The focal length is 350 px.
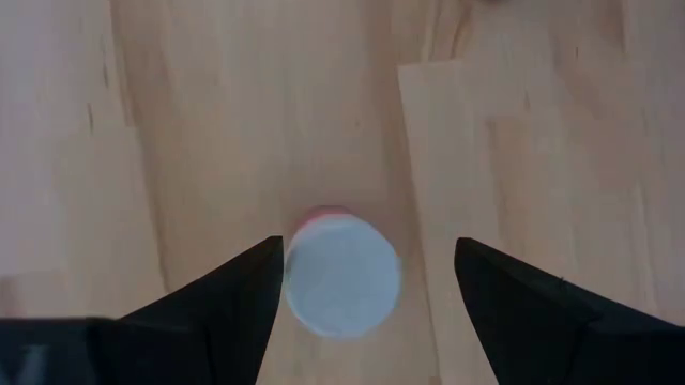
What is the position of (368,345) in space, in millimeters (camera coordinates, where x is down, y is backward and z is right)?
(84, -194, 13)

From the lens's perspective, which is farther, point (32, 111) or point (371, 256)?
point (32, 111)

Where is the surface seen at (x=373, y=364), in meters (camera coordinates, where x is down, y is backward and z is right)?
(0.095, -0.194, 0.016)

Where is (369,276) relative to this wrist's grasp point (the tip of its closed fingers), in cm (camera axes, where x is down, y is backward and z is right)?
(0.7, -0.2, -0.2)

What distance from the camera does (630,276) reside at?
0.211 meters

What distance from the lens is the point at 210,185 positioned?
0.181 metres

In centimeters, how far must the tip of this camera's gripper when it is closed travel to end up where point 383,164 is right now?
9.0

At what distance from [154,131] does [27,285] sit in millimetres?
100

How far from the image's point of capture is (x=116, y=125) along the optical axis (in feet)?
0.572

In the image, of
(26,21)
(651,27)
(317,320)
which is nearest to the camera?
(317,320)

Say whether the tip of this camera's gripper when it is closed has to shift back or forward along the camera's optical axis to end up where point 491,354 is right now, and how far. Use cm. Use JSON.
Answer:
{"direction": "back", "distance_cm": 2.2}

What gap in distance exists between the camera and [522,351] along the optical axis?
2.95 inches

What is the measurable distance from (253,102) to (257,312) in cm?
13.0

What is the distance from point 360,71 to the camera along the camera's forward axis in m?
0.187

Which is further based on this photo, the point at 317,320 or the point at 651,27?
the point at 651,27

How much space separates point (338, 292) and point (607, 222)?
0.619 feet

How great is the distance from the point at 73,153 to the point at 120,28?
67 millimetres

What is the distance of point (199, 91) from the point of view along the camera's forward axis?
0.178 m

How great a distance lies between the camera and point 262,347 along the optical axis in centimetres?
8.7

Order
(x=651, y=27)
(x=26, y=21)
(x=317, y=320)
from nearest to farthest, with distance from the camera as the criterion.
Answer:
(x=317, y=320), (x=26, y=21), (x=651, y=27)

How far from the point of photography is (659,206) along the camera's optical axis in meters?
0.212

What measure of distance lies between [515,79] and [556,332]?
0.171m

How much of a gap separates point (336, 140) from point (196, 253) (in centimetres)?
9.5

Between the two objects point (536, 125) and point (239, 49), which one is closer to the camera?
point (239, 49)

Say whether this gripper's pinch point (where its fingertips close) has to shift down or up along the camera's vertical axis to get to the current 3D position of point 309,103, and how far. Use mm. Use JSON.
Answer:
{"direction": "up", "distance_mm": 68}

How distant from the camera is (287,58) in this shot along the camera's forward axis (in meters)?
0.182

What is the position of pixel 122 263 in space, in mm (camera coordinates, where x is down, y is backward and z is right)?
(35, -177, -115)
